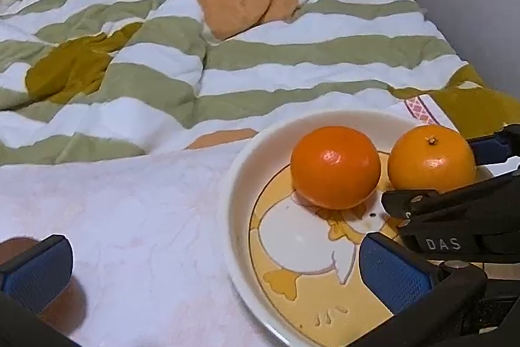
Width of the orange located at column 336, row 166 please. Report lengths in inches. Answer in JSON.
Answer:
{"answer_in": 2.3}
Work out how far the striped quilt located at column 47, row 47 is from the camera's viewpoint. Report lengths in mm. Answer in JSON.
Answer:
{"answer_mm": 725}
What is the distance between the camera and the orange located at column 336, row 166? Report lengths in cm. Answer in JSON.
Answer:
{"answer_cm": 26.8}
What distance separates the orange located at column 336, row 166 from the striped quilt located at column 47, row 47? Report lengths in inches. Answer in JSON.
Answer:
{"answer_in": 24.0}
